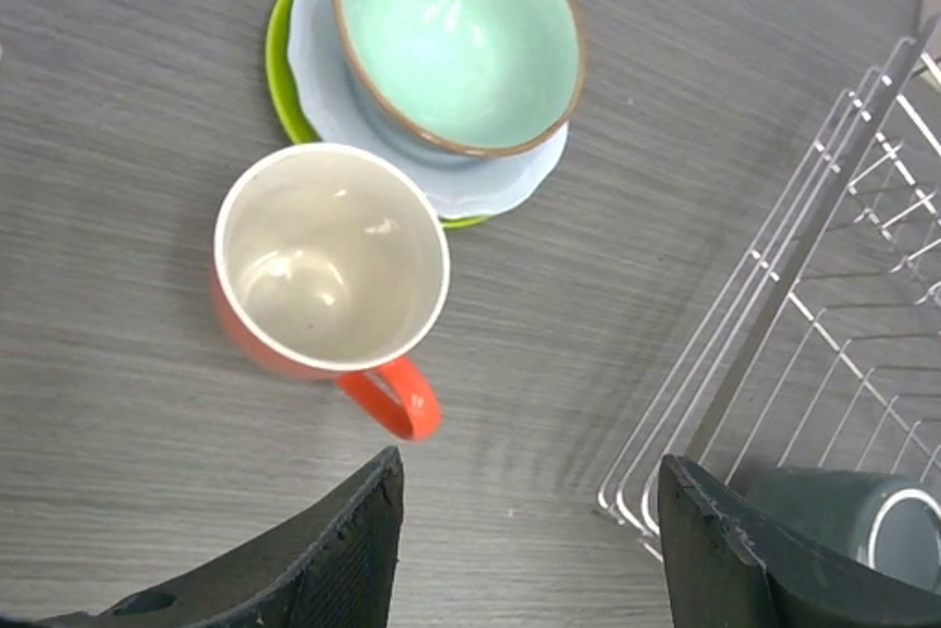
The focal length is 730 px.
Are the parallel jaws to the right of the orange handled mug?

yes

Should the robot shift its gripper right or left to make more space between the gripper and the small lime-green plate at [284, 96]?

right

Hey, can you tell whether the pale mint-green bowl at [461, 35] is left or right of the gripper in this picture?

left

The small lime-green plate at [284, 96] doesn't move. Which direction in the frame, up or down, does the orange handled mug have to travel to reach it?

up

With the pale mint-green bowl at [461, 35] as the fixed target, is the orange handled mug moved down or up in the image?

up

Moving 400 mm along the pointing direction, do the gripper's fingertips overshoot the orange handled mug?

yes

